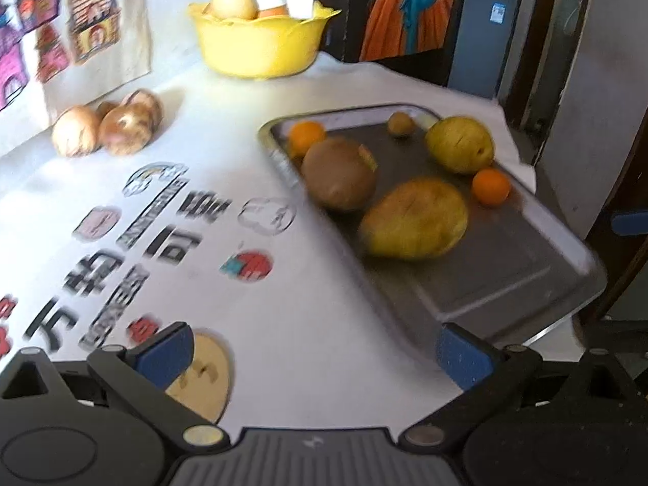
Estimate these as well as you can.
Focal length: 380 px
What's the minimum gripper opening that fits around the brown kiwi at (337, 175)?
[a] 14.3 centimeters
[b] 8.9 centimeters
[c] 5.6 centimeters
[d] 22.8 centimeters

c

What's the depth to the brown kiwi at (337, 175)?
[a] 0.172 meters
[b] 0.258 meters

b

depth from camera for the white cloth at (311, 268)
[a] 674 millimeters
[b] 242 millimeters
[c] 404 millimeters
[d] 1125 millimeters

b

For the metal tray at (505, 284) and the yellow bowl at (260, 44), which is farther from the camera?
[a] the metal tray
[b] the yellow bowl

b

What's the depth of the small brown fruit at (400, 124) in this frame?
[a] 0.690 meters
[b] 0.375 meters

b

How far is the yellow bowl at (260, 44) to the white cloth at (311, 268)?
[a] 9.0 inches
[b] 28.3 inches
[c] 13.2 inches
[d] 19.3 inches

c

